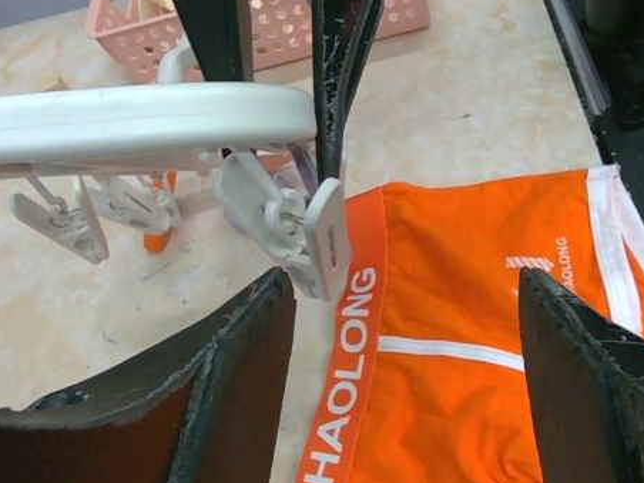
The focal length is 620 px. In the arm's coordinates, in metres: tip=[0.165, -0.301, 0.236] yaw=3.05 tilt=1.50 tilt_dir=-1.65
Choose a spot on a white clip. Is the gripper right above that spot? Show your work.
White clip: pixel (295, 230)
Where the gripper would land: (514, 471)
Gap right in the picture ≈ -0.026 m
Gap up in the picture ≈ 0.015 m
Picture right, in the arm's axes = (cos(yaw), sin(yaw)) = (cos(3.05), sin(3.05)) = (-0.996, 0.091)
Picture up, in the arm's axes = (-sin(yaw), cos(yaw)) = (-0.091, -0.996)
Move = gap right * picture right + gap up * picture up = -0.026 * (-0.996, 0.091) + 0.015 * (-0.091, -0.996) = (0.025, -0.017) m
New position = tip + move = (0.165, -0.301) + (0.025, -0.017) = (0.190, -0.318) m
Length of the move = sqrt(0.025^2 + (-0.017)^2) = 0.030 m
Lined up (within 0.02 m)? 0.030 >= 0.02, so no
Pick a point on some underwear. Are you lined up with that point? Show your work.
Underwear: pixel (418, 469)
Where the gripper would land: (514, 471)
Gap right in the picture ≈ -0.053 m
Gap up in the picture ≈ 0.008 m
Picture right, in the arm's axes = (cos(yaw), sin(yaw)) = (cos(3.05), sin(3.05)) = (-0.996, 0.091)
Picture up, in the arm's axes = (-sin(yaw), cos(yaw)) = (-0.091, -0.996)
Move = gap right * picture right + gap up * picture up = -0.053 * (-0.996, 0.091) + 0.008 * (-0.091, -0.996) = (0.052, -0.013) m
New position = tip + move = (0.165, -0.301) + (0.052, -0.013) = (0.217, -0.314) m
Length of the move = sqrt(0.052^2 + (-0.013)^2) = 0.054 m
Lined up (within 0.02 m)? 0.054 >= 0.02, so no
